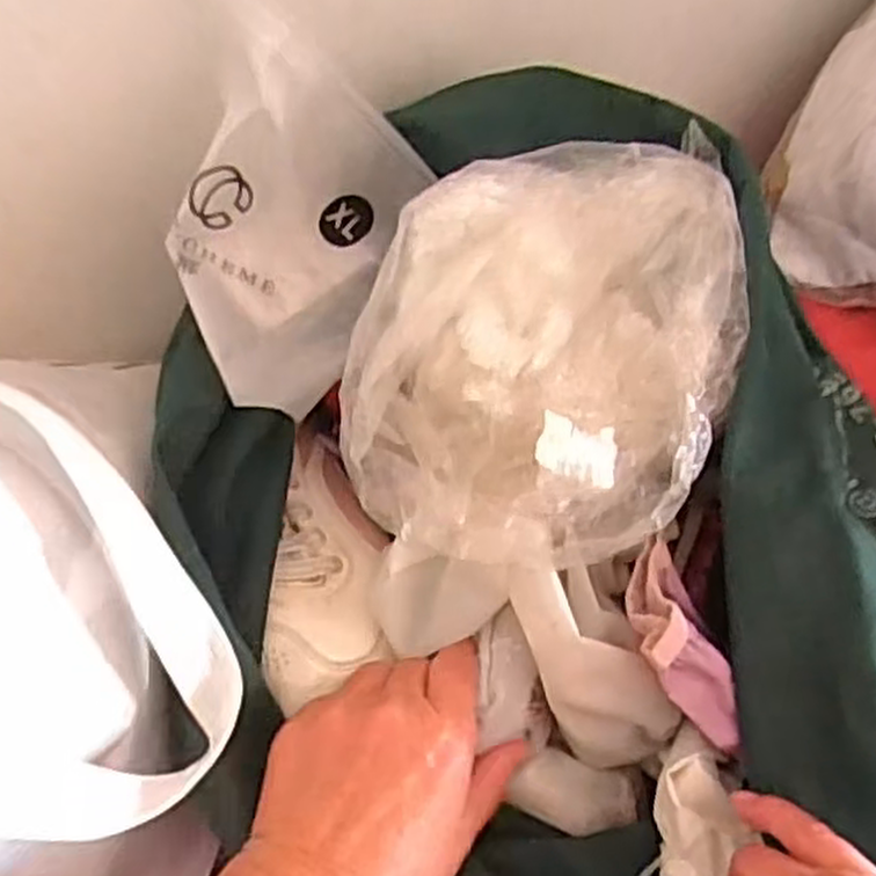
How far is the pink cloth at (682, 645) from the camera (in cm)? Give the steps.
Edge pixels: (637, 559), (734, 753)
True size ≈ 8.4 cm
Apparent size = √((734 − 637)² + (753 − 559)²) = 217 px
Focal length ≈ 910 px
Distance = focal length × true size / apparent size = 910 × 8.4 / 217 = 35.2 cm
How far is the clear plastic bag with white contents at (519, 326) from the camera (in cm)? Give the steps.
Edge pixels: (554, 145), (557, 570)
True size ≈ 15.8 cm
Apparent size = √((557 − 554)² + (570 − 145)²) = 425 px
Distance = focal length × true size / apparent size = 910 × 15.8 / 425 = 33.8 cm
